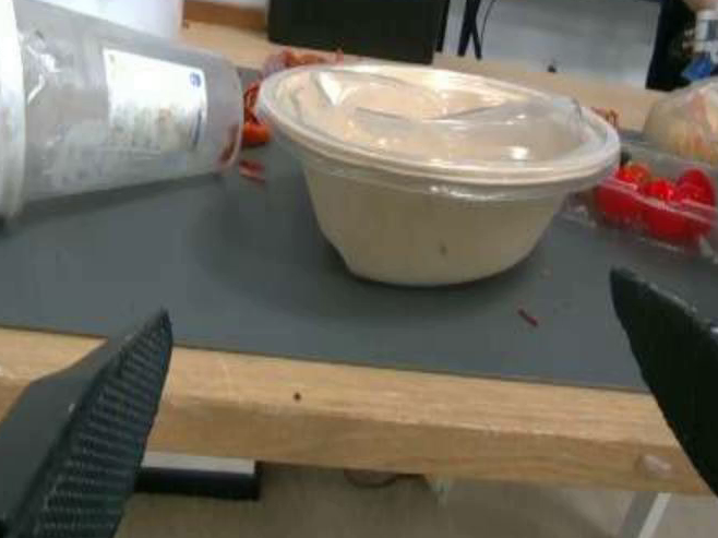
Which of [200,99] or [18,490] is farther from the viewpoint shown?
[200,99]

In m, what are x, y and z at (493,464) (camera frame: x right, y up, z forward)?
(0.058, -0.063, 0.230)

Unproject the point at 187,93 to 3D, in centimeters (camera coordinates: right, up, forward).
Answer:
(-10.0, 7.6, 30.3)

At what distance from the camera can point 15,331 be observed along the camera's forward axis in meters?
0.221

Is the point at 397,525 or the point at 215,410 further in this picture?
the point at 397,525

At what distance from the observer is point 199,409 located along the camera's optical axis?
0.213m

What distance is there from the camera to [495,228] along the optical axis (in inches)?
10.25

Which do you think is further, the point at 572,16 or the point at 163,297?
the point at 572,16

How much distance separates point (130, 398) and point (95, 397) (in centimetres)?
1.1

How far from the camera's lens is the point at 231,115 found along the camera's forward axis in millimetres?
327

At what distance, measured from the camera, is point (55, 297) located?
238 millimetres

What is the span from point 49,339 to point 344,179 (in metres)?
0.137

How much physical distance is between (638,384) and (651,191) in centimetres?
16.8

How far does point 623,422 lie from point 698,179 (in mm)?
238

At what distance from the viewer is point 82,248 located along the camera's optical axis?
26.9cm

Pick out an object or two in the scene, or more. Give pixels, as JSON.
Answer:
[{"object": "clear lid", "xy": [442, 119]}]

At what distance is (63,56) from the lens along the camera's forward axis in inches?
10.06

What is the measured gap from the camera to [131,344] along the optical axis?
0.096 metres
